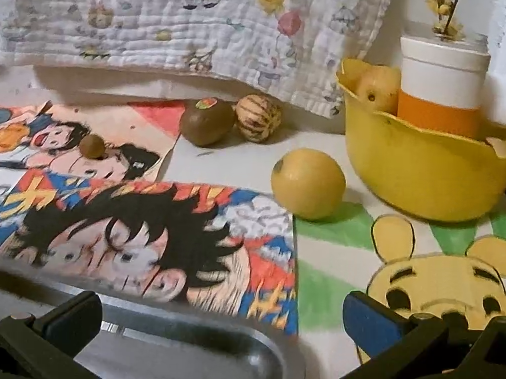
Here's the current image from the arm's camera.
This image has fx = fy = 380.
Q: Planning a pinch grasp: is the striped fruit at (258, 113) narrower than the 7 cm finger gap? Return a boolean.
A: True
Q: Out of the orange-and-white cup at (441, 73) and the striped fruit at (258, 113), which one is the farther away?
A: The striped fruit
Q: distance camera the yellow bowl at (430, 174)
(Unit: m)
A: 0.256 m
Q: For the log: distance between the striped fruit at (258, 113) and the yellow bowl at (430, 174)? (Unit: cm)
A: 20.0 cm
